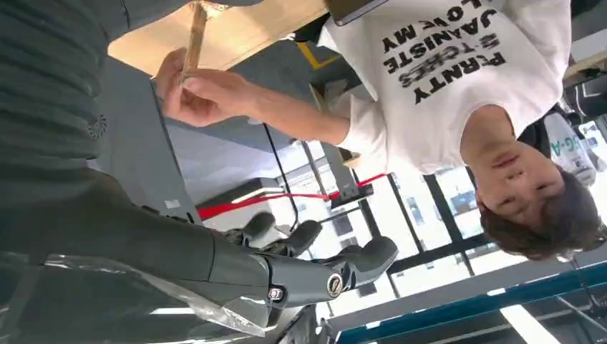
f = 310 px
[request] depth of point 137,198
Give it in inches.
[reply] 38.4
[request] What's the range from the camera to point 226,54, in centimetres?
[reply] 56.7
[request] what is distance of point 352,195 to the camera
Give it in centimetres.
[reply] 319.9
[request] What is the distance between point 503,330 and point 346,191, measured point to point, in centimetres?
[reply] 216.5
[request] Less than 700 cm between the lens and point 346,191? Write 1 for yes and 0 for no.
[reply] 1
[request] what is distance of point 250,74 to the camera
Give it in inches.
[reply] 84.5
